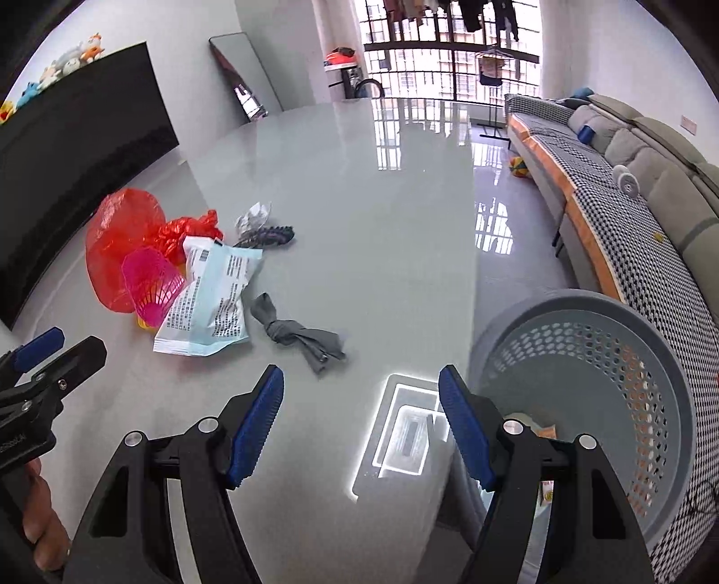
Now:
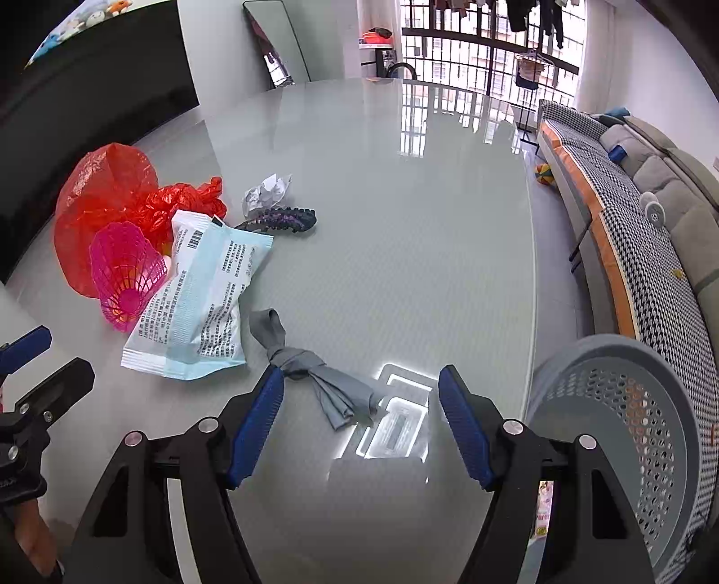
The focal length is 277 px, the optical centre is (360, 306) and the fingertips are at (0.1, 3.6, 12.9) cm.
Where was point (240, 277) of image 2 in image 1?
[240, 279]
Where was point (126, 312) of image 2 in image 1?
[149, 320]
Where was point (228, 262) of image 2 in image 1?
[230, 269]
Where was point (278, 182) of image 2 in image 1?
[262, 208]
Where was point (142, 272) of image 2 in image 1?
[162, 286]
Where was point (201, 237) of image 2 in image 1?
[208, 254]
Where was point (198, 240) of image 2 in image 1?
[206, 255]
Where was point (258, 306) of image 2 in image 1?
[256, 297]
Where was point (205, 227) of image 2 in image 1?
[210, 247]
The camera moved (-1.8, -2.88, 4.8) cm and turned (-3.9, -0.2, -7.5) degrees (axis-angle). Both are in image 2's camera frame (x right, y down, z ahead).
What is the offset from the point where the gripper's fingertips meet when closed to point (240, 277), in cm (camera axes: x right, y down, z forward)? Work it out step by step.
Same point in image 1: (240, 279)
Lens distortion: small
Corrected for the turn = (240, 279) rotated by (3.9, 0.2, 7.5) degrees = (246, 244)
Parallax in y = 244 − 277 = -33 px
Pixels from centre = 244 − 306 = -62 px
Depth = (focal length × move down − pixels from centre × move ahead) / parallax = (277 × (-2.88) − (-62) × 4.8) / (-33) = (-797.76 − (-297.6)) / (-33) = -500.16 / (-33) = 15.2 cm
Right of the camera ≈ -7.1 cm
Down from the camera ≈ -1.7 cm
From the fingertips = (right, down, depth) − fingertips = (-7.1, -1.7, 15.2) − (0.1, 3.6, 12.9) = (-7.2, -5.3, 2.3) cm
Would closing now pinch that exact spot? no
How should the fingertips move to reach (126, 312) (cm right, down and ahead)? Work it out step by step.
Same point in image 1: (149, 320)
Lens distortion: too large to triangulate
Depth ≈ 14.4 cm
Right of the camera ≈ -16.6 cm
Down from the camera ≈ 0.4 cm
From the fingertips = (right, down, depth) − fingertips = (-16.6, 0.4, 14.4) − (0.1, 3.6, 12.9) = (-16.7, -3.2, 1.5) cm
Would closing now pinch that exact spot? no
